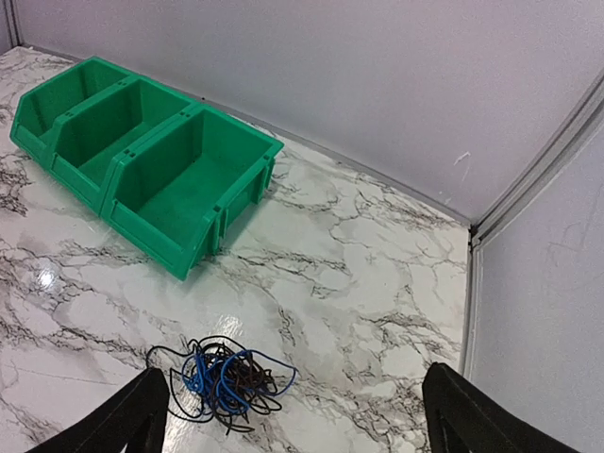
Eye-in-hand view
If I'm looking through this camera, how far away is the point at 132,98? 39.5cm
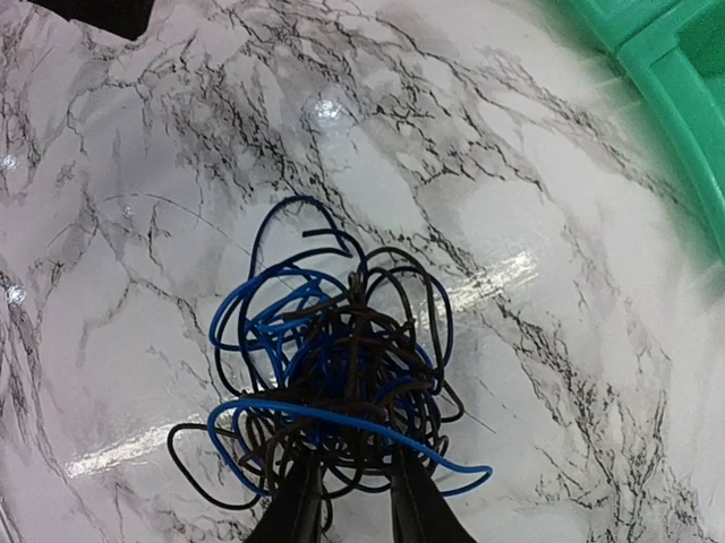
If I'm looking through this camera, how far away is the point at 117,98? 19.0cm
